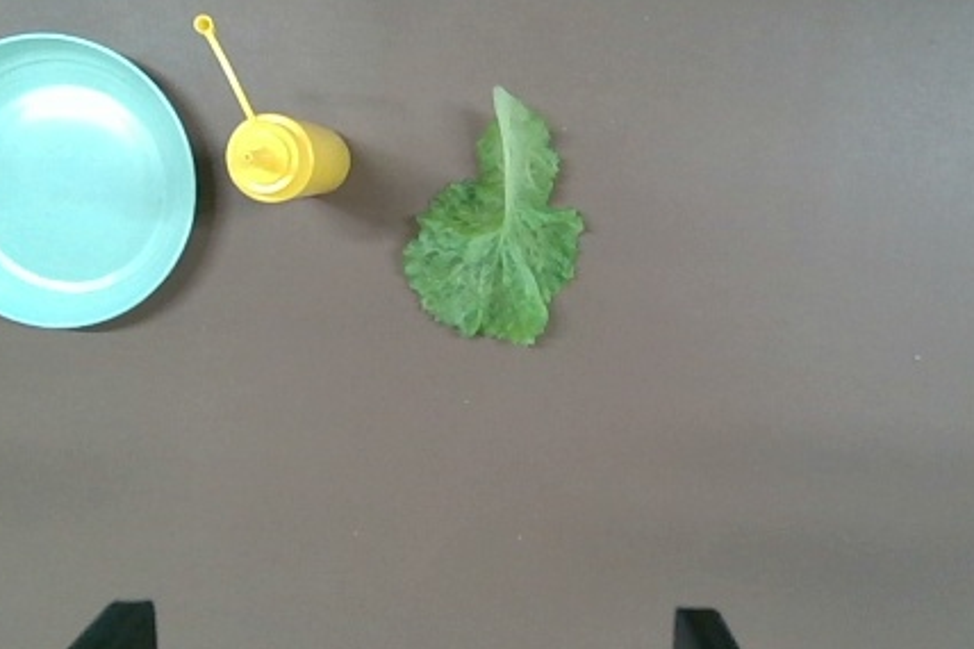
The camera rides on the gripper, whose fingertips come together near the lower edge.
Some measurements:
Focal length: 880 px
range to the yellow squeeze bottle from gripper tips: 34.7 cm
